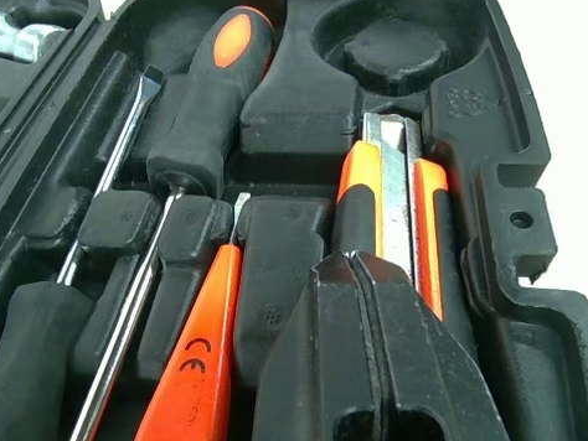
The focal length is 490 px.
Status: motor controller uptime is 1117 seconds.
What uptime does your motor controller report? My motor controller reports an uptime of 1117 seconds.
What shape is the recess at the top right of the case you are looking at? Round
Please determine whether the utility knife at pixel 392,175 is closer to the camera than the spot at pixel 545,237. Nope.
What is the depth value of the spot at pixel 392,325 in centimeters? 6.8 cm.
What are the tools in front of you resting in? A black molded plastic tool case
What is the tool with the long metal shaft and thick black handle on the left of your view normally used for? It is a screwdriver, normally used for turning screws.
